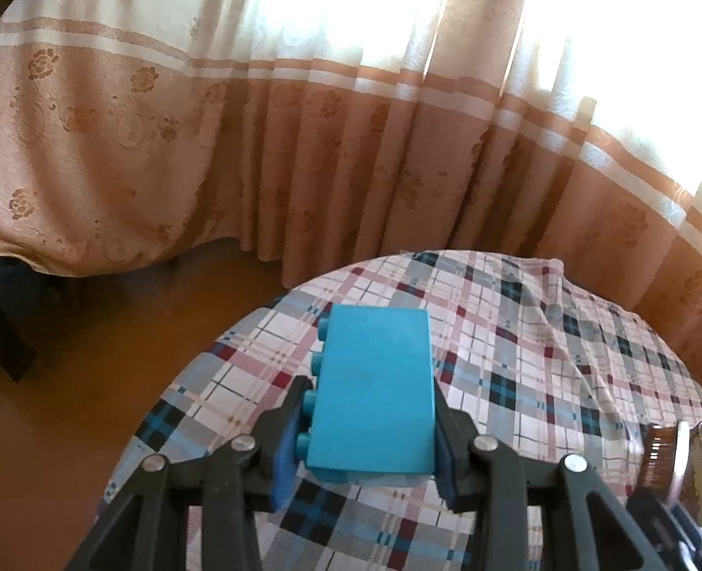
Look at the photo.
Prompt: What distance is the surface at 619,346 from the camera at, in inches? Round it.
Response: about 9 in

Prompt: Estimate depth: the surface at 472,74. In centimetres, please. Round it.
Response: about 40 cm

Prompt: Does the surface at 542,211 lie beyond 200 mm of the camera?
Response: yes

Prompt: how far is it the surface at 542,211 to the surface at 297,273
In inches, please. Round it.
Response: about 28 in

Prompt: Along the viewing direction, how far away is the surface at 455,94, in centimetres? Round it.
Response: about 44 cm

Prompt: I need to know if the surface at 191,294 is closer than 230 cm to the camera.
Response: yes

